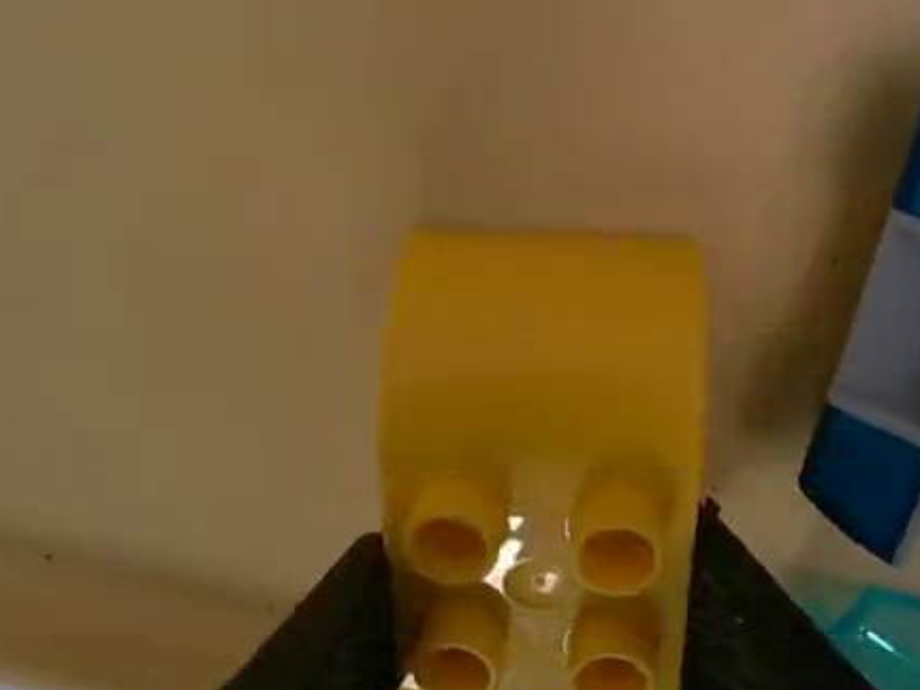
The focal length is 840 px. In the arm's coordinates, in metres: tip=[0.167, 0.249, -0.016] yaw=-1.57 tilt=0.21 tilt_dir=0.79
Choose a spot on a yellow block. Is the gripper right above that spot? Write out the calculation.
Yellow block: pixel (543, 347)
Spot straight below the gripper: (539, 569)
Error right in the image ≈ 0.001 m
Error up in the image ≈ 0.029 m
Image right, in the arm's axes = (cos(yaw), sin(yaw)) = (cos(-1.57), sin(-1.57)) = (0.001, -1.000)
Image up, in the arm's axes = (-sin(yaw), cos(yaw)) = (1.000, 0.001)
Move = error right × image right + error up × image up = 0.001 × (0.001, -1.000) + 0.029 × (1.000, 0.001) = (0.029, -0.001) m
Goal = tip + move = (0.167, 0.249) + (0.029, -0.001) = (0.196, 0.248) m
Distance to move = √(0.029² + (-0.001)²) = 0.029 m
Lined up (within 0.02 m)? 0.029 ≥ 0.02, so no
